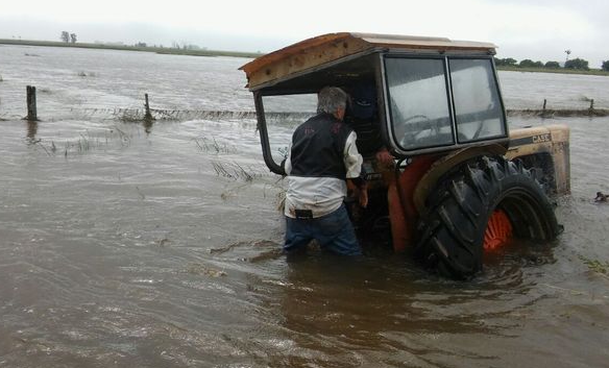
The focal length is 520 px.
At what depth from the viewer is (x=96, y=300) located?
11.6ft

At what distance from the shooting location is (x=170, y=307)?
352 centimetres

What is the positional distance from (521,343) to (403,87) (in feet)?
6.70

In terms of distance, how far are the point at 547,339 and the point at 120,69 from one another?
54.1 metres

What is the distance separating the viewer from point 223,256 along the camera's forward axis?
472 centimetres

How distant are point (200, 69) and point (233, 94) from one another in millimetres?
38410

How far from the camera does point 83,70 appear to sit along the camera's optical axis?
46588mm

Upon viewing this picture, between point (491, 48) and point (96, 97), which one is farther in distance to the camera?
point (96, 97)

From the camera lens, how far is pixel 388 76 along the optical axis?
155 inches

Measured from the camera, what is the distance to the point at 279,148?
5.61 metres

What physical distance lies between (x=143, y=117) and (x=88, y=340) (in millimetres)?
14001

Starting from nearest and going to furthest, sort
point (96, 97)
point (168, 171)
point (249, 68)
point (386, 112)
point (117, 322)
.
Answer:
point (117, 322), point (386, 112), point (249, 68), point (168, 171), point (96, 97)

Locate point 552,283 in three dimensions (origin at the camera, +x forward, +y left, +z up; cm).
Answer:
(435, -210, -84)

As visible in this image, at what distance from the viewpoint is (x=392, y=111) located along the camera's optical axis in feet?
13.1

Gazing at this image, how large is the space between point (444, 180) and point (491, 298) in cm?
100

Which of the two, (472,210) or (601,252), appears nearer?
(472,210)

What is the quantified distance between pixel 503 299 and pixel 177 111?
50.6 feet

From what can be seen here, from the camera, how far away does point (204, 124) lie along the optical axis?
16.0m

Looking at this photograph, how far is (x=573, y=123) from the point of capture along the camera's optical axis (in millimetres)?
20433

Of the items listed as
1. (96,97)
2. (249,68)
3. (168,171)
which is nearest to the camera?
(249,68)

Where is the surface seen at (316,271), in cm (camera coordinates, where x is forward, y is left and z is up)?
(428, -10, -73)

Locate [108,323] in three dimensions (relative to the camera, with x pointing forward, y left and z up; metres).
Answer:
(3.20, 1.21, -0.86)

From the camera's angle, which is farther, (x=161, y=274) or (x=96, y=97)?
(x=96, y=97)
